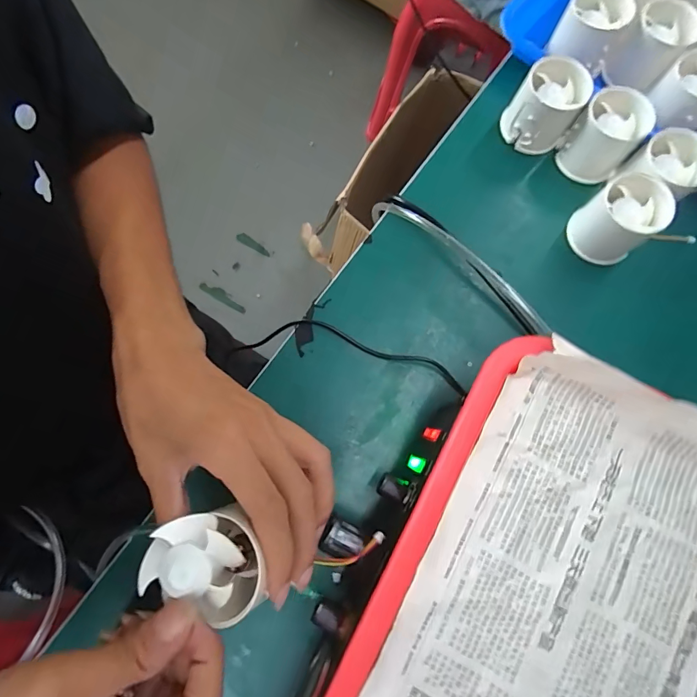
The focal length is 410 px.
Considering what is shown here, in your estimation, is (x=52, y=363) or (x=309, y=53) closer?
(x=52, y=363)

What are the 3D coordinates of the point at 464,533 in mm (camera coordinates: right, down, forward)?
(64, 103, 229)

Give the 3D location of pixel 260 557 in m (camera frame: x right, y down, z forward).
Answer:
(-0.041, 0.098, 0.192)

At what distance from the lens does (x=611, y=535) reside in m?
0.231

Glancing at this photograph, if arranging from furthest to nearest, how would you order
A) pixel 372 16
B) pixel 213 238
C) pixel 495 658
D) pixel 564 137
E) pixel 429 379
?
pixel 372 16 → pixel 213 238 → pixel 564 137 → pixel 429 379 → pixel 495 658

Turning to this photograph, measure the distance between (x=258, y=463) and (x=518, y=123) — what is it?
0.359m

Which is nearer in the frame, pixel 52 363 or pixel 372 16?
pixel 52 363

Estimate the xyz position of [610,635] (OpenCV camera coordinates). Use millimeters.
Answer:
(138, 152, 219)

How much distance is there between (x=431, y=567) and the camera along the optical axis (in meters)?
0.221

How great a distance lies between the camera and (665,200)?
329mm

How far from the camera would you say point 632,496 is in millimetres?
237

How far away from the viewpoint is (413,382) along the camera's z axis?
0.335 metres

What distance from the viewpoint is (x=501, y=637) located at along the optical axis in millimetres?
217

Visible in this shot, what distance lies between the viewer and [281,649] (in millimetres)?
281

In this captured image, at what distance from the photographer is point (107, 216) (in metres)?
0.276

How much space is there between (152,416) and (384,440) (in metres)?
0.171

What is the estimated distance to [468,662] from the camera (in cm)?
21.3

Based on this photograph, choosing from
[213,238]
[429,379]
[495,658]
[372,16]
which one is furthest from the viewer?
[372,16]

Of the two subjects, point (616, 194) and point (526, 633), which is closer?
point (526, 633)

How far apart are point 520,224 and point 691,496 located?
0.239 meters

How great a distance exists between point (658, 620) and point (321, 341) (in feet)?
0.873

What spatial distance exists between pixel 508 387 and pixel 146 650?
0.221 meters

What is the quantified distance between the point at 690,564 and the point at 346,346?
0.815ft
